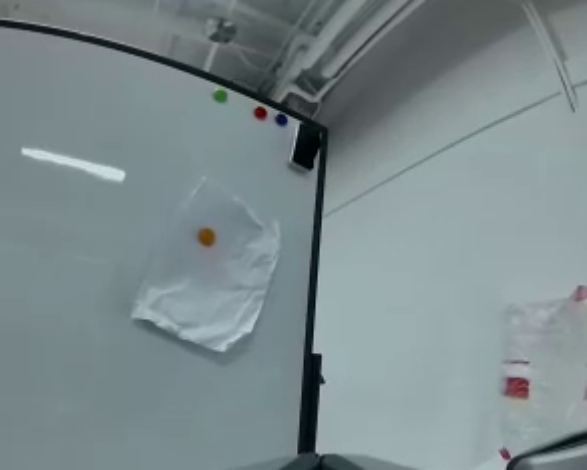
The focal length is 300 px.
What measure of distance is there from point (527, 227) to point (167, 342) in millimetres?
1239

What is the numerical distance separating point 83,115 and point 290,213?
462mm

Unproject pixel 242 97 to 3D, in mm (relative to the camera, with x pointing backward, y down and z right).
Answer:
(-715, -325, -121)

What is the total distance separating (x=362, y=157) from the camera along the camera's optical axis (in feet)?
7.191

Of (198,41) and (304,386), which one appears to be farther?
(198,41)

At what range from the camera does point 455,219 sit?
51.95 inches

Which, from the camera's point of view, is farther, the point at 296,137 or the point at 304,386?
the point at 296,137

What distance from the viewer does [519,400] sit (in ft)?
1.965

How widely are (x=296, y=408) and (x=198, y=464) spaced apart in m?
0.231

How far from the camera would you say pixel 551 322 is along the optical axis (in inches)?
24.14

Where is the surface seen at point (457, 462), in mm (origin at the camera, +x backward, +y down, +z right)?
(-874, 879, 652)

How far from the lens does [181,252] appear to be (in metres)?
0.548

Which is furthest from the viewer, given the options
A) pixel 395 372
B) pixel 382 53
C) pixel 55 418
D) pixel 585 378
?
pixel 382 53

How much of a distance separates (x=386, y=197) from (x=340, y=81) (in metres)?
1.698

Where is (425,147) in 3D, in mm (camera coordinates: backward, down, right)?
(-1643, -515, 723)

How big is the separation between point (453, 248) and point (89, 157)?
134.5 centimetres

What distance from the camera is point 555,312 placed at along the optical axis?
61.6 centimetres

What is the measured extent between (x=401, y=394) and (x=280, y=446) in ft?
3.188

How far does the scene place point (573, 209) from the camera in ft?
2.758

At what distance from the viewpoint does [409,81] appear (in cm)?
194.5

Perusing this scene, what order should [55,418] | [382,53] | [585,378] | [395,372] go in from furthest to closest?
[382,53], [395,372], [585,378], [55,418]

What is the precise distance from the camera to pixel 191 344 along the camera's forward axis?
0.507 meters
